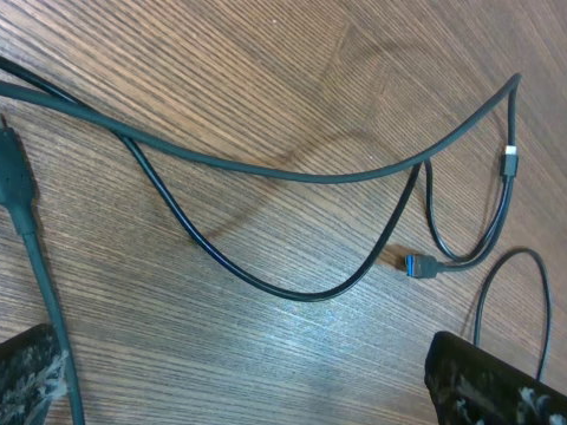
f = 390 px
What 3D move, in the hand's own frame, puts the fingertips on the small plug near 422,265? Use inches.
Right 4.2 in, down 2.3 in, forward 4.9 in.

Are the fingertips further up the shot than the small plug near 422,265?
No.

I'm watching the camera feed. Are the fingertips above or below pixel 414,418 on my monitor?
Above.

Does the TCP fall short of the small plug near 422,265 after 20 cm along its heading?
No.

